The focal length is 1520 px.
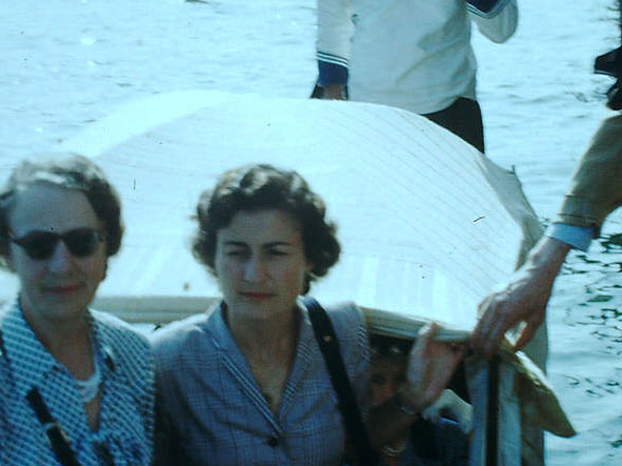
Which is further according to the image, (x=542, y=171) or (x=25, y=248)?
(x=542, y=171)

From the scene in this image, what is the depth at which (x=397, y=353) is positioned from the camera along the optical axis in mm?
3186

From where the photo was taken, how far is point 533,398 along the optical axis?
10.4ft

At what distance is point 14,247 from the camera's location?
2.74 m

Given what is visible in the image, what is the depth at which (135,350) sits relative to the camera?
2.82 m

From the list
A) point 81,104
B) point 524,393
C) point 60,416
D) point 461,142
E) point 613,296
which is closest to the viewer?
point 60,416

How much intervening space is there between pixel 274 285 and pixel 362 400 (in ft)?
1.03

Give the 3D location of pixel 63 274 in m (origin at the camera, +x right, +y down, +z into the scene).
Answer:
(-0.44, 0.07, 2.67)

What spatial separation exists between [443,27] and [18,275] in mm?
2971

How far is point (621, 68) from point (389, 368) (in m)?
0.77

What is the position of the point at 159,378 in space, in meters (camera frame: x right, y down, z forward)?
(-0.29, 0.28, 2.91)

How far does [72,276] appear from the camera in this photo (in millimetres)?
2679

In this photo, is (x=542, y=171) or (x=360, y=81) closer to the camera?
(x=360, y=81)

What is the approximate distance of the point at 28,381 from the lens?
2.60m

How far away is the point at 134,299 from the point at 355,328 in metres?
0.51

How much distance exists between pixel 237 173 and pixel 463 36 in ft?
8.88

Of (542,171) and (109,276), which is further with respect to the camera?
(542,171)

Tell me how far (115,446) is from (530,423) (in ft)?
3.18

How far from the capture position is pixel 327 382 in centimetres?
294

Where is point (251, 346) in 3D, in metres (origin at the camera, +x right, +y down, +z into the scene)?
(-0.11, 0.22, 2.91)

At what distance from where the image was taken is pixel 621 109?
3.08 meters

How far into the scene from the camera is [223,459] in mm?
2875

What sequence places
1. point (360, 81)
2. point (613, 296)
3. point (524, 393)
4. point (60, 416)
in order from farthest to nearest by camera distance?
point (613, 296), point (360, 81), point (524, 393), point (60, 416)
